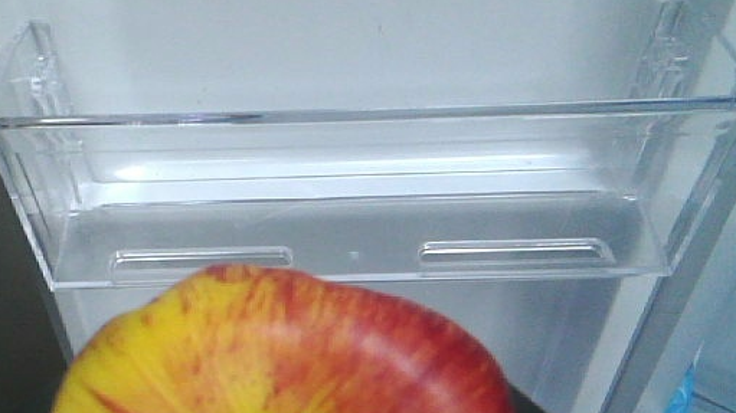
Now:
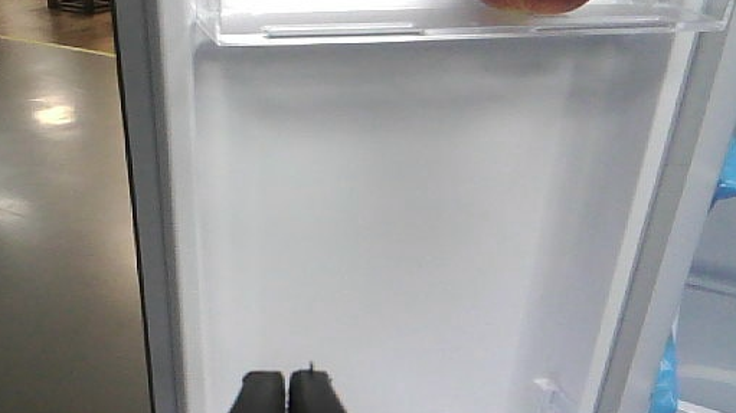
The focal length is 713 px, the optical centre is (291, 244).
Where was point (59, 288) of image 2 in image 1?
hidden
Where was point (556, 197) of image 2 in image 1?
[513, 328]
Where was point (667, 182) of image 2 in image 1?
[633, 339]
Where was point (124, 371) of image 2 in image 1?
hidden
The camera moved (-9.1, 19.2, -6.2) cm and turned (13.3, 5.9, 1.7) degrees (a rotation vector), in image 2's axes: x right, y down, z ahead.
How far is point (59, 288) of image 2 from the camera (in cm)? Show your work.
In image 1: hidden, so can't triangulate
Depth by eye ≈ 228.1 cm
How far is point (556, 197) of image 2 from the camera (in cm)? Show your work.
In image 1: (513, 328)
Lens distortion: small
Corrected for the turn = (513, 328) rotated by (-13.3, -5.9, -1.7) degrees = (449, 493)
Disparity in y = 493 - 197 = 296 px
Pixels from centre = 493 - 244 = 249 px
Depth = (focal length * move down - pixels from centre * move ahead) / disparity = (713 * 19.2 - 249 * (-6.2)) / 296 = (13689.6 - (-1543.8)) / 296 = 15233.4 / 296 = 51.5 cm
